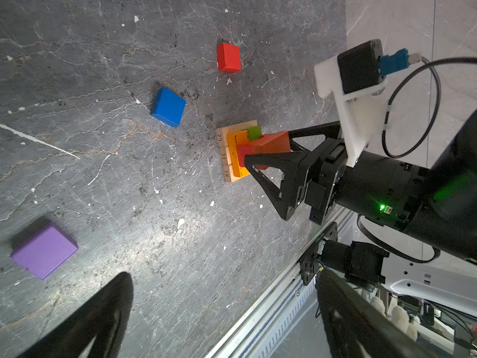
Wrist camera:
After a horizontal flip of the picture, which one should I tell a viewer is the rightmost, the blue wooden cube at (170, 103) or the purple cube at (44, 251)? the purple cube
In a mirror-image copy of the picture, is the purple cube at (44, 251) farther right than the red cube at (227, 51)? yes
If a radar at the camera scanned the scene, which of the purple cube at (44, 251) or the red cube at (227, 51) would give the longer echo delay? the red cube
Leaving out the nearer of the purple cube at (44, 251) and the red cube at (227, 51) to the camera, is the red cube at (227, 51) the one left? yes
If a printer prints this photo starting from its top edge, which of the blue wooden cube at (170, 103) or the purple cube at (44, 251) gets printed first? the blue wooden cube
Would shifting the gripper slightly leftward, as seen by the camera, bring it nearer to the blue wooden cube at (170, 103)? yes
